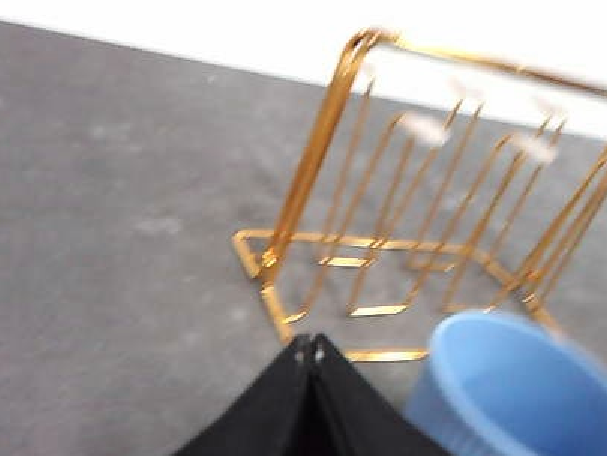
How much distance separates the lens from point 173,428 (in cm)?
31.8

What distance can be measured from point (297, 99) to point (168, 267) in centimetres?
40.0

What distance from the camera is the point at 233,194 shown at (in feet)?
1.744

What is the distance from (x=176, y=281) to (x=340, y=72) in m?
0.159

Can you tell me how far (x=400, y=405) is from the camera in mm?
386

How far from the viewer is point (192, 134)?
60.2cm

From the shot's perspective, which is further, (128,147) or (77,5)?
(77,5)

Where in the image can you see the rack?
(448,197)

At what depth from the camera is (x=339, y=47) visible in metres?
0.838

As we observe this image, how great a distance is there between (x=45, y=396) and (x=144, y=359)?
0.177ft

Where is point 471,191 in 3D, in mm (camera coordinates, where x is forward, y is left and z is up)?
(643, -159, 35)

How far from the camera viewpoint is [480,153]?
0.821 metres

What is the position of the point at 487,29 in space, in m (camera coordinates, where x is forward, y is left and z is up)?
(0.897, -0.244, 0.263)

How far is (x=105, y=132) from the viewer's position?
55.0 centimetres

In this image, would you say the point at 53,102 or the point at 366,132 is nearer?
the point at 53,102

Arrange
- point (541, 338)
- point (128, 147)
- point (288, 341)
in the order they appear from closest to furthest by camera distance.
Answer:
point (541, 338), point (288, 341), point (128, 147)

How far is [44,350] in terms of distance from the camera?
13.08 inches

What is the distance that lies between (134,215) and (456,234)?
0.953ft
